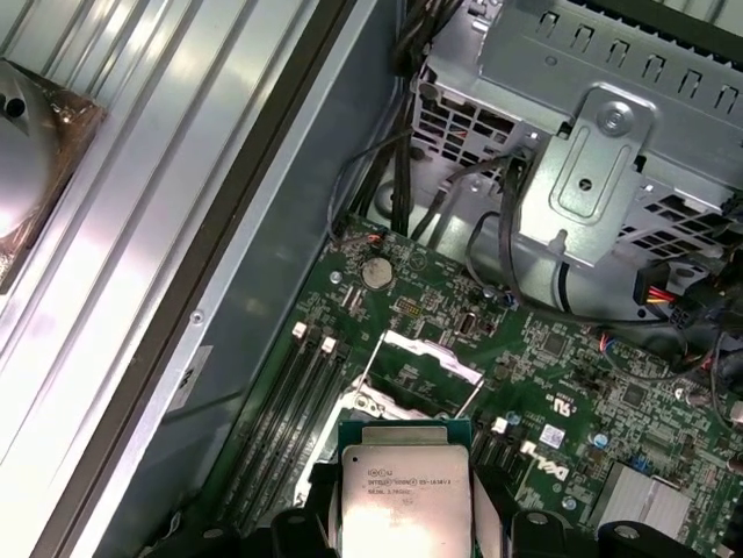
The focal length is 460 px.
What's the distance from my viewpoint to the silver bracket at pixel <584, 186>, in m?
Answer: I'd estimate 0.223 m.
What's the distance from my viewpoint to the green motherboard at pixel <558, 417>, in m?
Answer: I'd estimate 0.290 m.
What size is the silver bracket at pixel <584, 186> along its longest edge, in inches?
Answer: My estimate is 3.3 in.
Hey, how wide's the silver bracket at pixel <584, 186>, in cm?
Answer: I'd estimate 4.7 cm.
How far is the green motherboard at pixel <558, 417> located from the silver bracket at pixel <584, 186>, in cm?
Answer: About 14.9 cm, straight-line.
